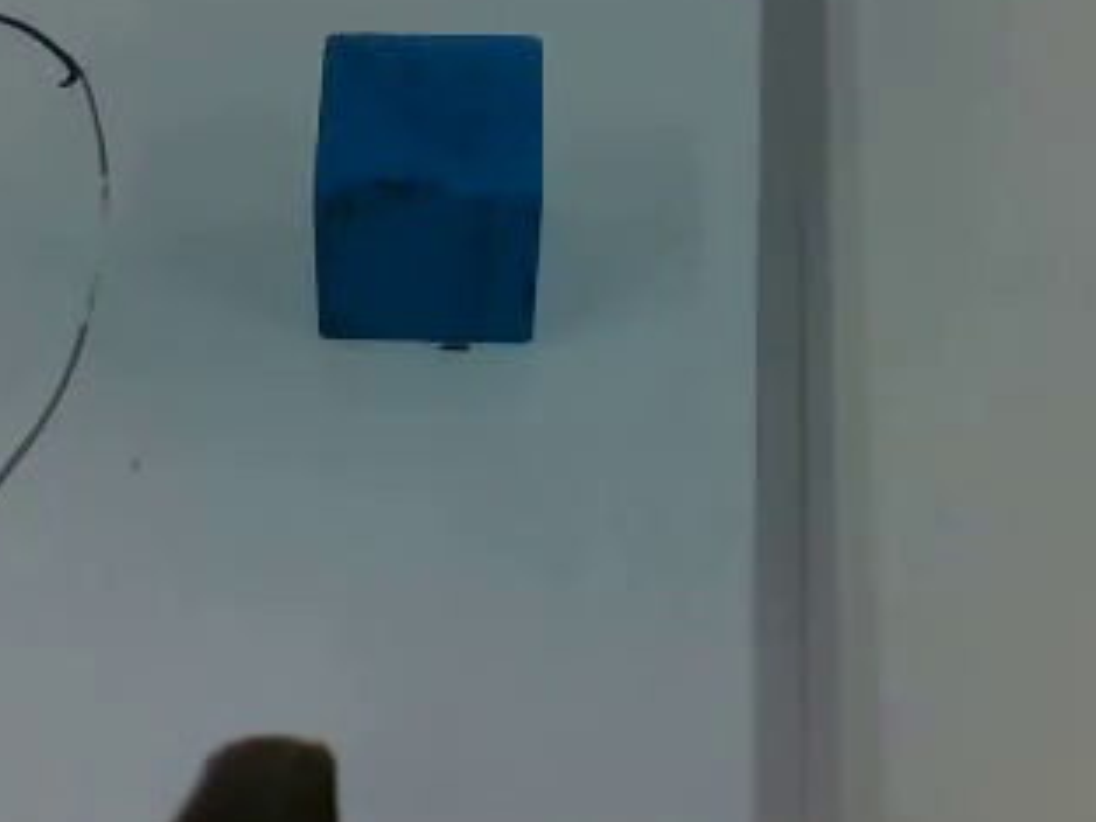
<question>The blue cube: how long? (in centimetres) Reply in plain English.</question>
<answer>The estimate for the length of the blue cube is 6.9 centimetres.</answer>
<question>To grasp the blue cube, what opening width is needed? (in centimetres) Reply in plain English.</question>
<answer>The true width of the blue cube is 4.8 centimetres.</answer>
